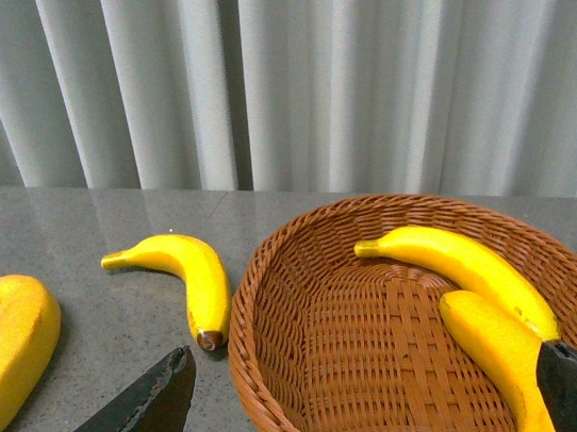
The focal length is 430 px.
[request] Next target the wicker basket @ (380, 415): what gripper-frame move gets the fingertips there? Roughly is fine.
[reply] To touch the wicker basket, the robot must shift its gripper 0.03 m right, 0.15 m down and 0.10 m forward.
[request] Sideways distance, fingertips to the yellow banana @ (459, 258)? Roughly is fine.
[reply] I need to move sideways to line up with the yellow banana @ (459, 258), and the move is 0.11 m right.
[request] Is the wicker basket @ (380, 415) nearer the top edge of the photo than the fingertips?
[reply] No.
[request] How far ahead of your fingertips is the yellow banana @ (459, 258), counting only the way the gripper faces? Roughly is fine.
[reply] To be level with the yellow banana @ (459, 258), the gripper must still advance 0.25 m.
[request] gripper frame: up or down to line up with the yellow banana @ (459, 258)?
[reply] For pointing at the yellow banana @ (459, 258), the required vertical shift in the end effector's frame is down.
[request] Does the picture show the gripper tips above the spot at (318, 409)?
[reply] Yes.
